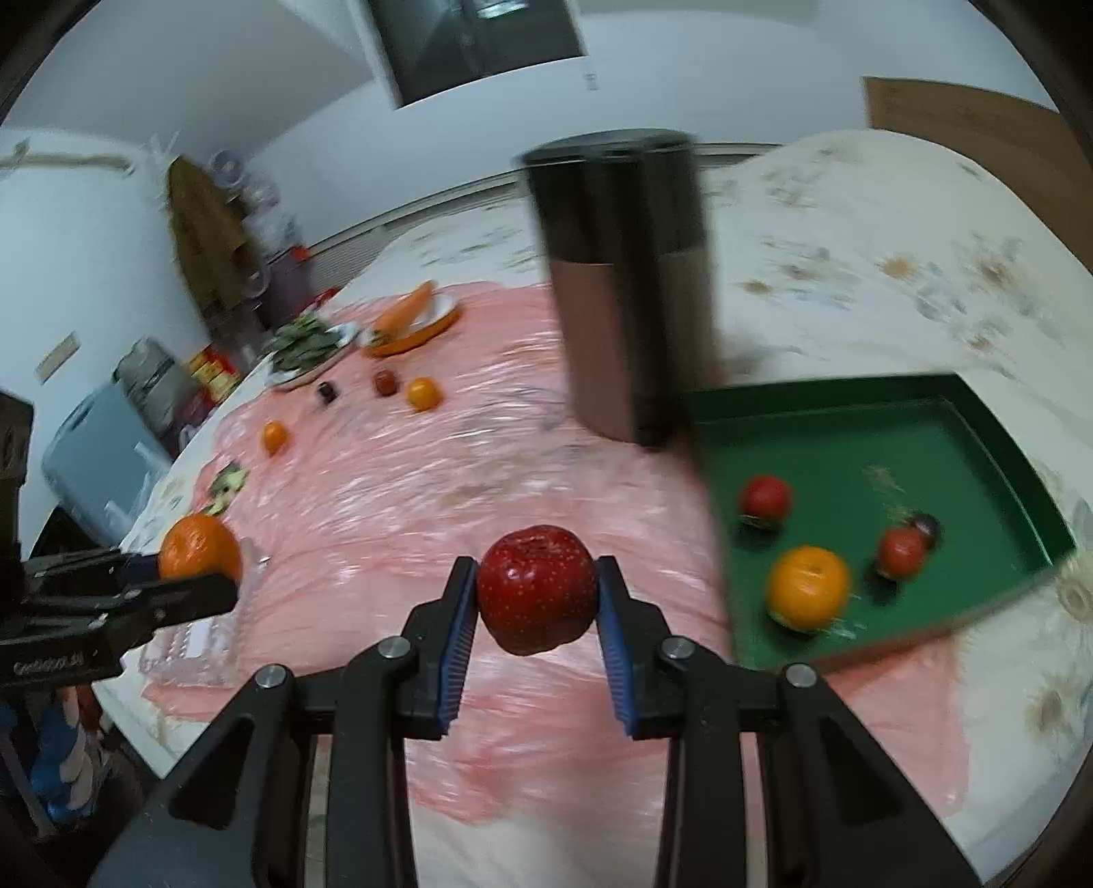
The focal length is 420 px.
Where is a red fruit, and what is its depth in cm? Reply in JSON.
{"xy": [537, 578], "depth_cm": 10.0}
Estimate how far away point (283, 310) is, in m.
1.900
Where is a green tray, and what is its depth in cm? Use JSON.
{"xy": [867, 454], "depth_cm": 25.1}
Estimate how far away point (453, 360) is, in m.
0.497
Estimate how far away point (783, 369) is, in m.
0.339
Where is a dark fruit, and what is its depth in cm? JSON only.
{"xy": [764, 501], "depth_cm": 22.3}
